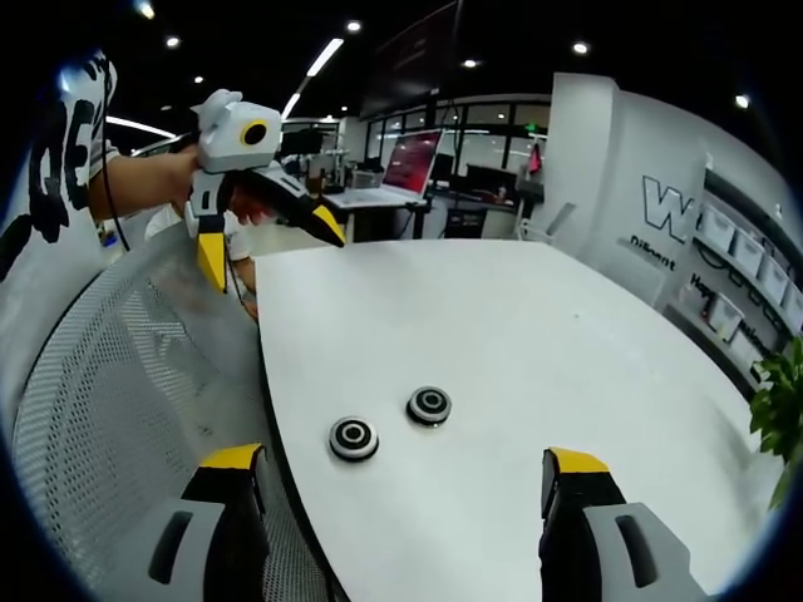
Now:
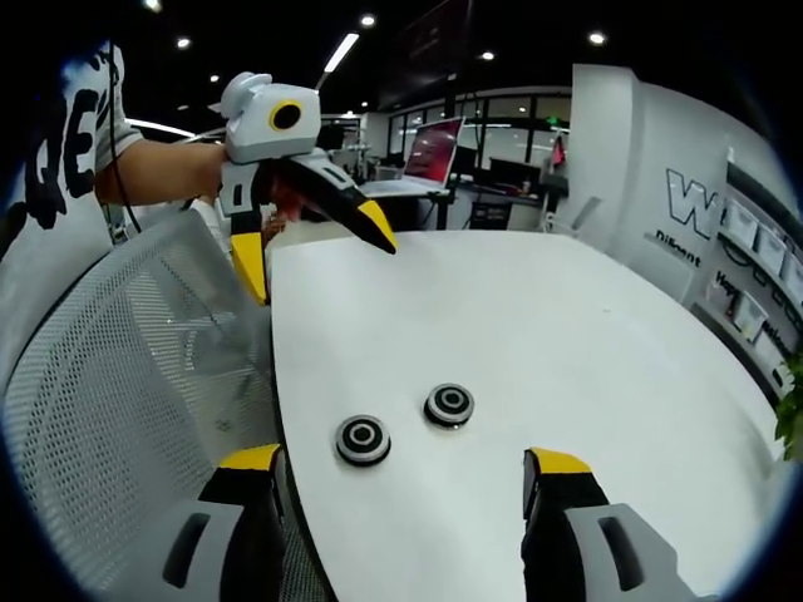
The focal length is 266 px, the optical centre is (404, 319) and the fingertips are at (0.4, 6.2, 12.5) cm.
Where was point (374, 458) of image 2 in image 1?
[364, 455]
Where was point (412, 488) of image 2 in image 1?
[399, 484]
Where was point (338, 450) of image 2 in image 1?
[331, 448]
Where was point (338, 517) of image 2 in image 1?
[335, 509]
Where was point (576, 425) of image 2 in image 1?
[550, 424]
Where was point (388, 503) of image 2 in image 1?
[379, 498]
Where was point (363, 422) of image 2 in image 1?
[353, 422]
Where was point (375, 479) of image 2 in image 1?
[366, 474]
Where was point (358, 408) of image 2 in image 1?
[347, 409]
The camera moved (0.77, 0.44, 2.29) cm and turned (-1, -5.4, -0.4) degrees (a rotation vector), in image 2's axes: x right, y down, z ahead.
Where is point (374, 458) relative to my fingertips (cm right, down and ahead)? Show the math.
In image 1: (364, 455)
Lens distortion: too large to triangulate
Depth ≈ 17.5 cm
Right of the camera ≈ -2.2 cm
Down from the camera ≈ 10.2 cm
Offset = (right, down, depth) - fingertips = (-2.2, 10.2, 17.5) - (0.4, 6.2, 12.5) = (-2.6, 4.0, 5.0) cm
Would the fingertips close on that exact spot? no
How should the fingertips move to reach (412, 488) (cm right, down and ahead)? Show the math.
In image 1: (399, 484)
Lens distortion: too large to triangulate
Depth ≈ 17.0 cm
Right of the camera ≈ 0.6 cm
Down from the camera ≈ 12.7 cm
Offset = (right, down, depth) - fingertips = (0.6, 12.7, 17.0) - (0.4, 6.2, 12.5) = (0.2, 6.5, 4.5) cm
Would the fingertips close on that exact spot? no
